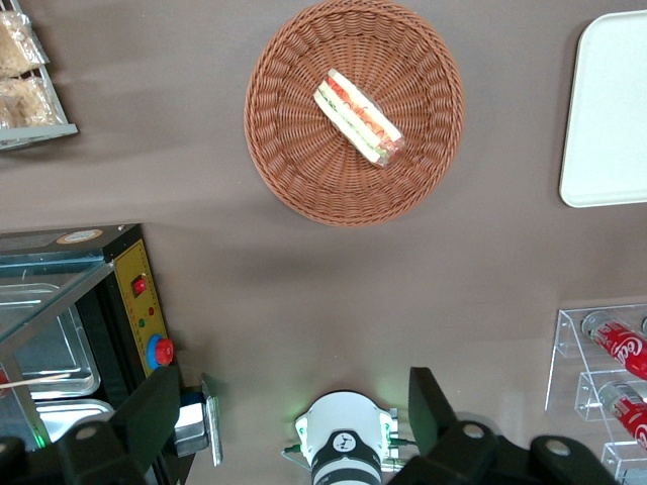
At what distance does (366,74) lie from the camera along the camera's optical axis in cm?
53.9

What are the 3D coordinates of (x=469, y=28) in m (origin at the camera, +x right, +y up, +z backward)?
(0.195, 0.299, -0.531)

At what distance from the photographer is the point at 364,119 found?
0.476m

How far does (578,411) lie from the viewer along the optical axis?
2.510 feet

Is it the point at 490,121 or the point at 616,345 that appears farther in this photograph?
the point at 616,345

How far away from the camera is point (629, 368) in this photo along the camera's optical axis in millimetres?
599

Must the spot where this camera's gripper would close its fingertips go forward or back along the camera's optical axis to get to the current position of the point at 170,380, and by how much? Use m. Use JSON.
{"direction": "back", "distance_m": 0.022}

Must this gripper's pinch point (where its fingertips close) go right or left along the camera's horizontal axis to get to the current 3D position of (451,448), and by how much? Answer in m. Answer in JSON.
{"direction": "right", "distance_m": 0.043}

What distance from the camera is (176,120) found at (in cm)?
57.6

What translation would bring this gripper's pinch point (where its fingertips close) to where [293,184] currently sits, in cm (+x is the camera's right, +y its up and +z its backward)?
(-3.6, 14.6, -41.5)

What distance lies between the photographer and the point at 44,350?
58.9 cm

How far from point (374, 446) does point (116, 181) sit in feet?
1.977

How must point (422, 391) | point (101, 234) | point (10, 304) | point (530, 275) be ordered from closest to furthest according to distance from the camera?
point (422, 391), point (10, 304), point (101, 234), point (530, 275)

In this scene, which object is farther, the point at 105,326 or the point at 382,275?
the point at 382,275

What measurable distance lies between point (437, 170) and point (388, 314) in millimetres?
273

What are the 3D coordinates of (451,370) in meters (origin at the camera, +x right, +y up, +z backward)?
(0.235, -0.230, -0.733)

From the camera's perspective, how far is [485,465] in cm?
9.3

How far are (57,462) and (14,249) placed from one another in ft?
1.942

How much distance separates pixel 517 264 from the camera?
0.655 meters

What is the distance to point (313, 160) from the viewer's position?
583mm

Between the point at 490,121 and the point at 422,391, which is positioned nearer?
the point at 422,391

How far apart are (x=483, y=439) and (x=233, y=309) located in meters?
0.625

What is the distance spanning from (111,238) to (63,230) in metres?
0.135

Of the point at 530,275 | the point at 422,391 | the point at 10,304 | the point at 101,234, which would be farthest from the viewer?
the point at 530,275

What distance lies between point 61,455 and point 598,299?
79.4 centimetres

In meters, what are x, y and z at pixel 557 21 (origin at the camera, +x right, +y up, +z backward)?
(0.313, 0.306, -0.528)

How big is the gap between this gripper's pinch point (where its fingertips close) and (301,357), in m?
0.581
